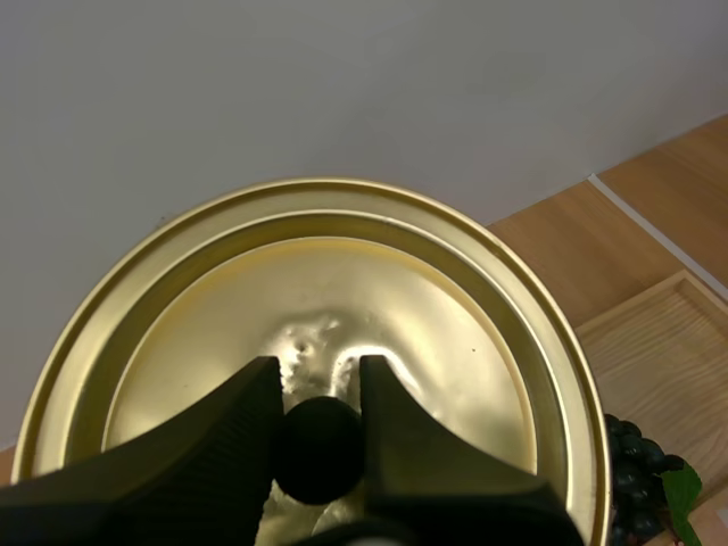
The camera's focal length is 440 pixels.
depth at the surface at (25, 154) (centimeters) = 21.4
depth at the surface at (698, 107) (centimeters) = 53.2
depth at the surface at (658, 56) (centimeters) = 41.1
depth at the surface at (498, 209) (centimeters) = 48.4
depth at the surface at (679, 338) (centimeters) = 40.4
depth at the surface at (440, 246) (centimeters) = 15.8
